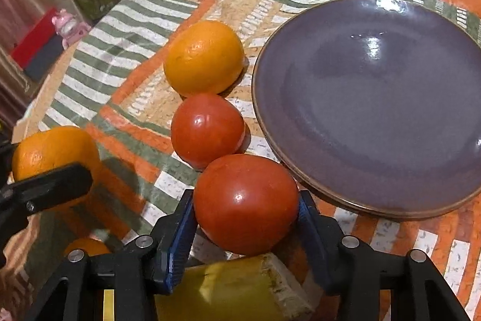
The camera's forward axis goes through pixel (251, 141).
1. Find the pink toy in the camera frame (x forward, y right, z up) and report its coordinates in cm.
[60.1, -62.1, 39.0]
